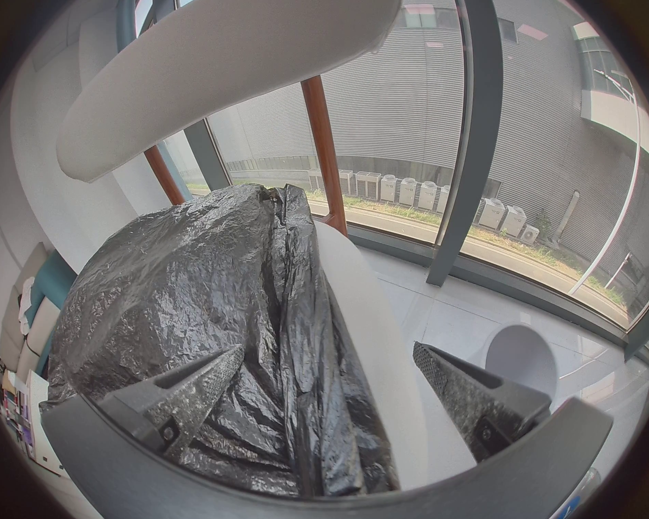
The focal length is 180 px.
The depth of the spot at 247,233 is 15.9 cm.
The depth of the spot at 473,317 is 49.3 cm.
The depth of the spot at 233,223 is 16.3 cm.
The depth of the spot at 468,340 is 44.8 cm.
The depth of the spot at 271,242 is 16.4 cm.
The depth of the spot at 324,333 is 10.4 cm.
